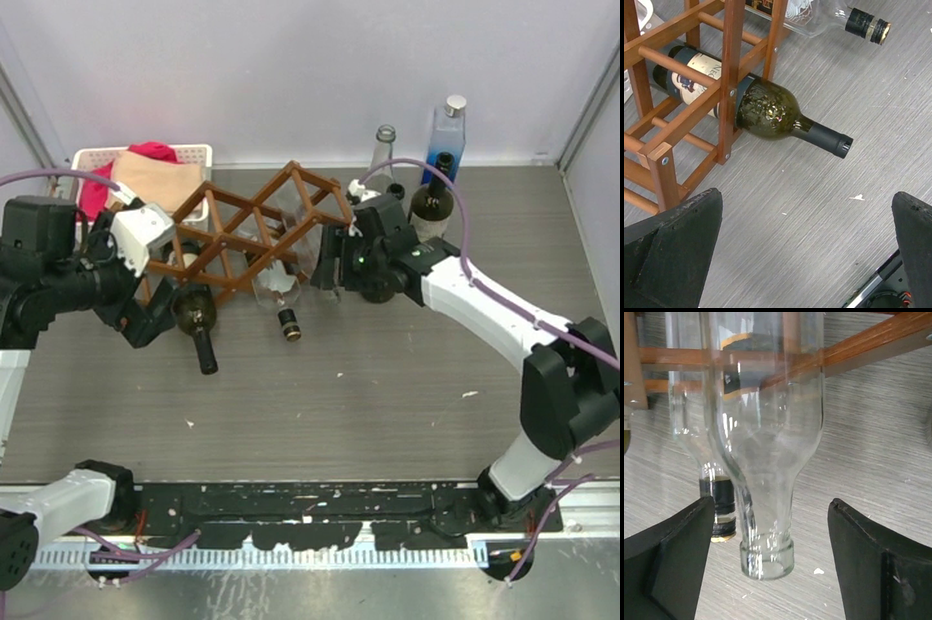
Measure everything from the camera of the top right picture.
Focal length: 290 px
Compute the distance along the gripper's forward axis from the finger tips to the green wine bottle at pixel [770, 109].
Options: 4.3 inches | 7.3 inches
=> 7.3 inches
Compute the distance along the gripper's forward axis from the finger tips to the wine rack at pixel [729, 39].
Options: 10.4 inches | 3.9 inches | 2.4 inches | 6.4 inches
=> 6.4 inches
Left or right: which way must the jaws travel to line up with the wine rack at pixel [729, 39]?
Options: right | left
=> left
